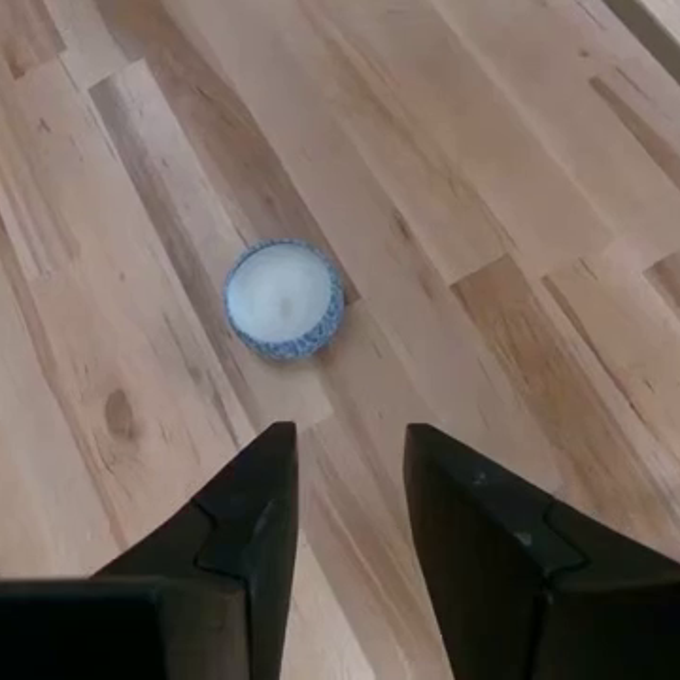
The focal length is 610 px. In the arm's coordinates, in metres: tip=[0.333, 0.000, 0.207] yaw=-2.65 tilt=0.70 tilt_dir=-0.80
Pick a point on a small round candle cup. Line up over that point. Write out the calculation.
Small round candle cup: pixel (284, 299)
Spot straight below the gripper: (421, 504)
Gap right in the image ≈ -0.064 m
Gap up in the image ≈ 0.103 m
Image right, in the arm's axes = (cos(yaw), sin(yaw)) = (cos(-2.65), sin(-2.65)) = (-0.882, -0.472)
Image up, in the arm's axes = (-sin(yaw), cos(yaw)) = (0.472, -0.882)
Move = gap right × image right + gap up × image up = -0.064 × (-0.882, -0.472) + 0.103 × (0.472, -0.882) = (0.105, -0.061) m
Goal = tip + move = (0.333, 0.000) + (0.105, -0.061) = (0.438, -0.061) m
Distance to move = √(0.105² + (-0.061)²) = 0.121 m
Lined up before the move (within 0.02 m)? 0.121 ≥ 0.02, so no
